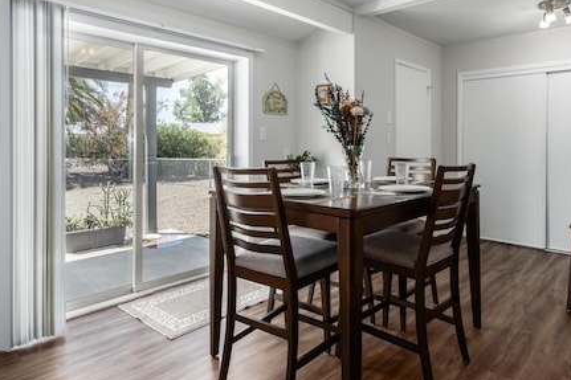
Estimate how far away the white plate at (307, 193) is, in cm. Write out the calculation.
Endpoints: (281, 191), (327, 193)
True size ≈ 22.6 cm
Size in pixels = √((327 - 281)² + (193 - 191)²) = 46 px
Focal length ≈ 410 px
Depth = focal length · true size / size in pixels = 410 · 22.6 / 46 = 201.4 cm
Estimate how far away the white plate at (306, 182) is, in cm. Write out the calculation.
Endpoints: (289, 181), (328, 182)
True size ≈ 24.3 cm
Size in pixels = √((328 - 289)² + (182 - 181)²) = 39 px
Depth = focal length · true size / size in pixels = 410 · 24.3 / 39 = 255.5 cm
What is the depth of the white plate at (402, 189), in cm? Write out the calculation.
Endpoints: (378, 188), (431, 189)
True size ≈ 28.5 cm
Size in pixels = √((431 - 378)² + (189 - 188)²) = 53 px
Depth = focal length · true size / size in pixels = 410 · 28.5 / 53 = 220.5 cm
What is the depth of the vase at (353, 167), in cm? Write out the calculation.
Endpoints: (353, 145), (353, 189)
True size ≈ 24.9 cm
Size in pixels = 189 - 145 = 44 px
Depth = focal length · true size / size in pixels = 410 · 24.9 / 44 = 232.0 cm
